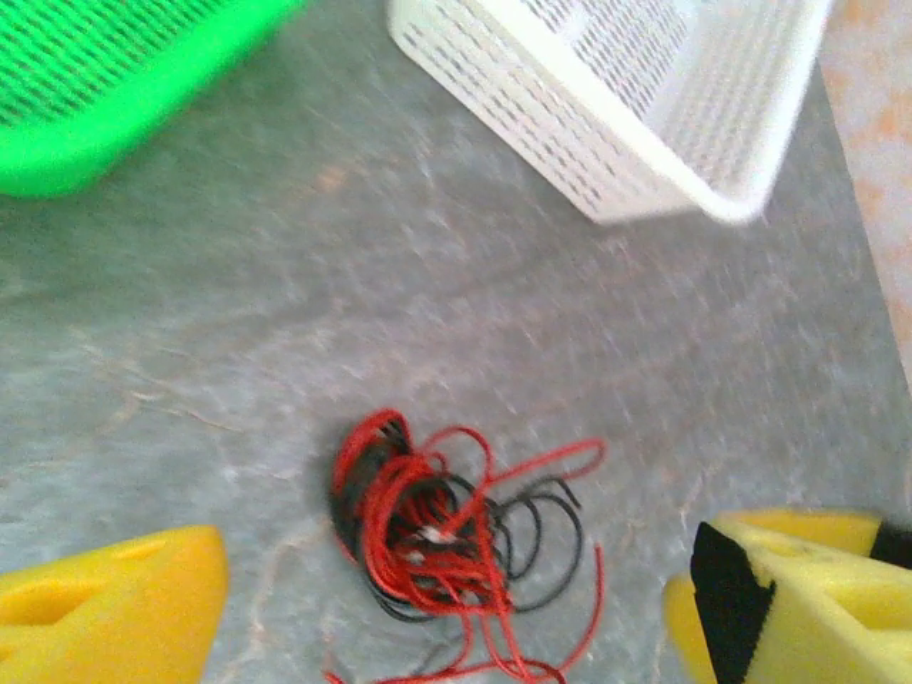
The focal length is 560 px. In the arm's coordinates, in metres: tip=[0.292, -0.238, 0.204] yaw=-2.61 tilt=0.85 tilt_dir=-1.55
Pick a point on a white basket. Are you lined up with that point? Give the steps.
White basket: at (650, 107)
Going straight down, the gripper lands at: (257, 517)
Offset right in the image: about 0.273 m
Offset up in the image: about 0.307 m
Image right, in the arm's axes = (cos(yaw), sin(yaw)) = (cos(-2.61), sin(-2.61)) = (-0.862, -0.507)
Image up, in the arm's axes = (-sin(yaw), cos(yaw)) = (0.507, -0.862)
Move = offset right * image right + offset up * image up = 0.273 * (-0.862, -0.507) + 0.307 * (0.507, -0.862) = (-0.080, -0.403) m
Target = tip + move = (0.292, -0.238) + (-0.080, -0.403) = (0.212, -0.641) m
Length of the move = sqrt((-0.080)^2 + (-0.403)^2) = 0.411 m
Lined up (within 0.02 m)? 0.411 >= 0.02, so no
